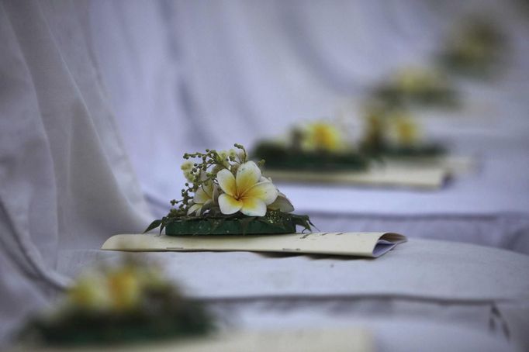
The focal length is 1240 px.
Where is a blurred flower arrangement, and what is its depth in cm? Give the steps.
Position in the image: (119, 310)
Edge pixels: (27, 322), (201, 305)
Size in the image = sqrt((201 - 27)^2 + (322 - 305)^2) = 175 px
Actual size ≈ 9.3 cm
Depth = focal length * actual size / size in the image = 1240 * 9.3 / 175 = 65.9 cm
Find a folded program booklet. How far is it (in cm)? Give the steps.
Position in the image: (264, 242)
Edge pixels: (104, 244), (402, 242)
Size in the image = sqrt((402 - 104)^2 + (244 - 242)^2) = 298 px
Actual size ≈ 21.1 cm
Depth = focal length * actual size / size in the image = 1240 * 21.1 / 298 = 87.8 cm
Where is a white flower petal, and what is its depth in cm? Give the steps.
Position in the image: (262, 192)
Edge pixels: (242, 194), (278, 192)
Size in the image = sqrt((278 - 242)^2 + (194 - 192)^2) = 36 px
Actual size ≈ 2.5 cm
Depth = focal length * actual size / size in the image = 1240 * 2.5 / 36 = 86.1 cm
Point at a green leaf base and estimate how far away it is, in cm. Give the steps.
Position in the image: (229, 227)
Edge pixels: (165, 227), (294, 227)
Size in the image = 294 - 165 = 129 px
Actual size ≈ 9.2 cm
Depth = focal length * actual size / size in the image = 1240 * 9.2 / 129 = 88.4 cm
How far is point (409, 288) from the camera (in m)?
0.77
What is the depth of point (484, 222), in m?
1.12
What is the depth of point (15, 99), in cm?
87.8
